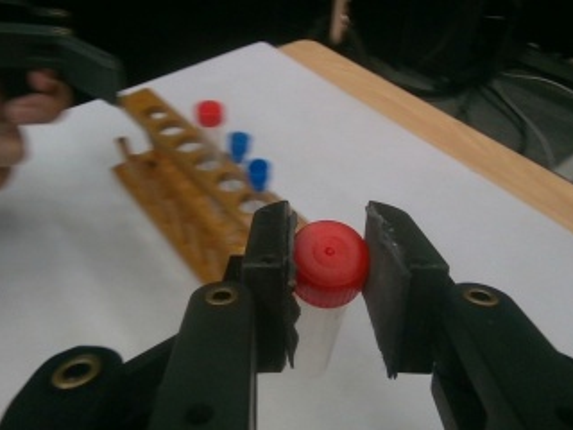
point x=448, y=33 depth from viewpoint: 141.3 centimeters.
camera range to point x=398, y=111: 54.0 centimeters.
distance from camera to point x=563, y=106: 161.2 centimeters.
